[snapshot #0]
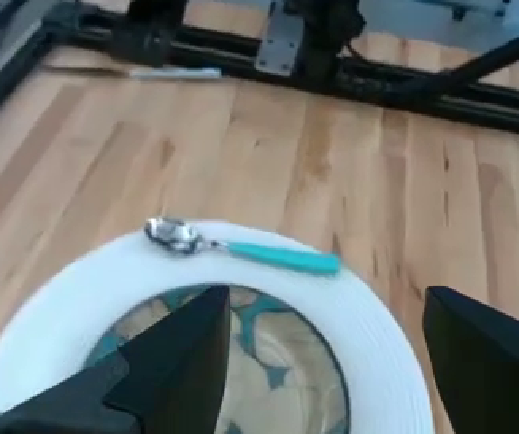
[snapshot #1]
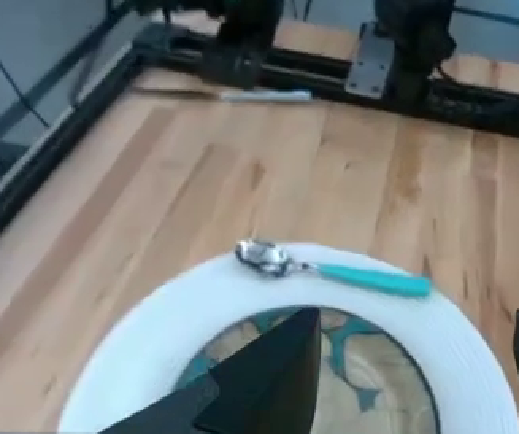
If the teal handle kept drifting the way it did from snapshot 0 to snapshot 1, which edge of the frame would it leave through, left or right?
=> Right.
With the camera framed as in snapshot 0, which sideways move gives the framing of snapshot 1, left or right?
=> Left.
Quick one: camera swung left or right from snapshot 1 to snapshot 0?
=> Right.
